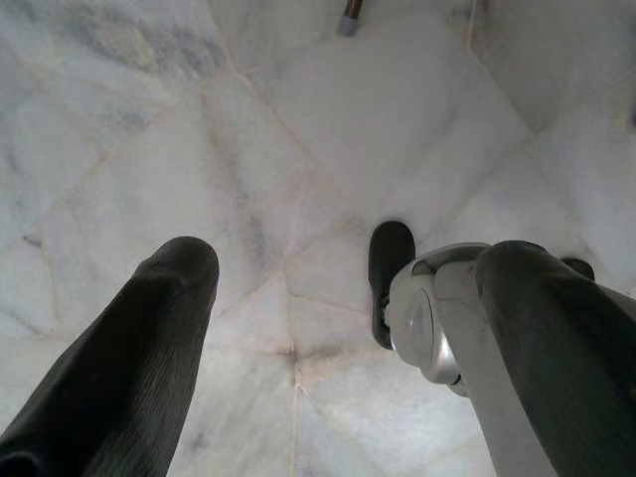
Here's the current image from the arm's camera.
The z-distance from the camera to the spot at pixel (514, 21) is 22.7 inches.
Along the camera's viewing axis, the spot at pixel (4, 303) is 24.7 inches out.
The z-distance from the camera to the spot at pixel (240, 38) is 23.1 inches.
The straight-line distance between the spot at pixel (240, 38) and the spot at pixel (42, 53) is 11.9 inches.
The distance between the lens and the spot at pixel (42, 53) is 23.6 inches.
The spot at pixel (427, 29) is at a depth of 22.8 inches.
As far as I can tell, the spot at pixel (609, 79) is 22.7 inches from the camera.
